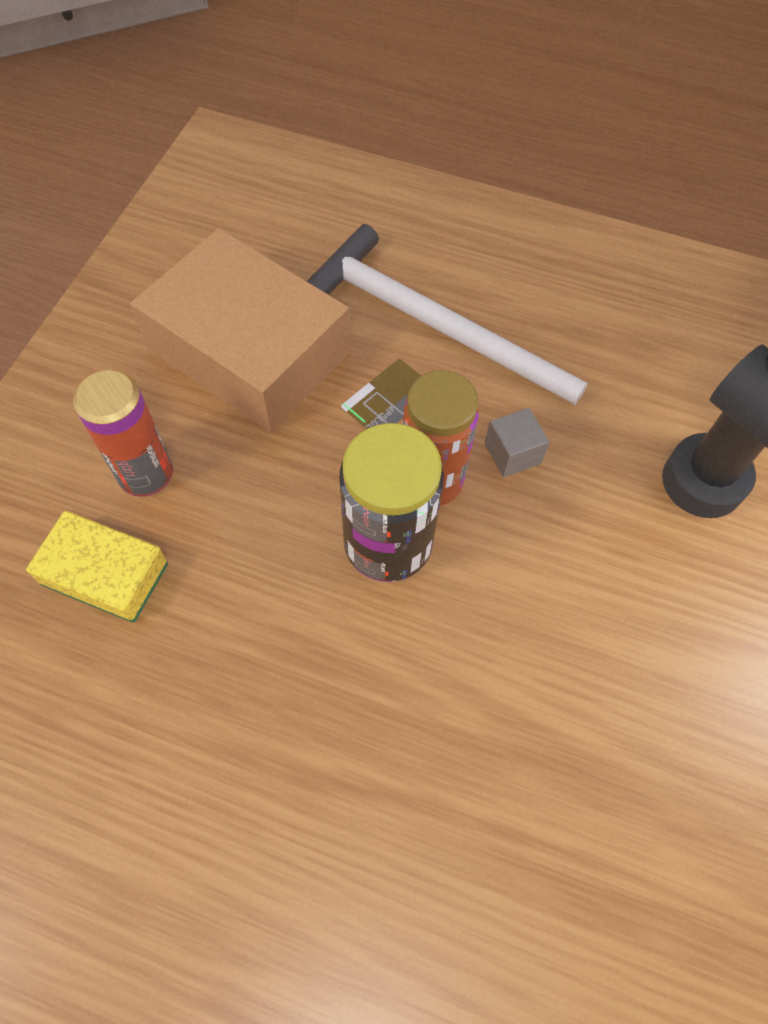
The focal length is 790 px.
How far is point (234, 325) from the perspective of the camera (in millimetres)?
756

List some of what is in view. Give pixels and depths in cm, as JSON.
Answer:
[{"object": "can", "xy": [124, 431], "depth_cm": 65.1}, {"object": "hammer", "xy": [438, 315], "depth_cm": 82.5}]

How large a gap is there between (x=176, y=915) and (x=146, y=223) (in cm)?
71.8

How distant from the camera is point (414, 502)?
1.933ft

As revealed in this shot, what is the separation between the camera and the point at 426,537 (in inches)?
25.86

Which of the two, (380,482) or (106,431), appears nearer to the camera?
(380,482)

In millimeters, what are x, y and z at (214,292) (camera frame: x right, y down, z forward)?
(-166, -215, 774)

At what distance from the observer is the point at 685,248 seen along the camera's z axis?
906 millimetres

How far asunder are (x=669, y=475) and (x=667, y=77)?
1817 millimetres

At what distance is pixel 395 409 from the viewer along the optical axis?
2.621 ft

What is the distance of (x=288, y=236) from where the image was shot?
90.4 centimetres

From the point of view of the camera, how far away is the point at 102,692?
66.6 cm

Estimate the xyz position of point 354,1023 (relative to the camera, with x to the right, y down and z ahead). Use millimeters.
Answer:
(-21, 364, 563)

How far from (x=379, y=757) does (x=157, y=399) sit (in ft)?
1.365

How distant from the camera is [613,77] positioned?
2.092 m

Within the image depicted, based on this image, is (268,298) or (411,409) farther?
(268,298)

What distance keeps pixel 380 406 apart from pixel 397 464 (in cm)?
21.0
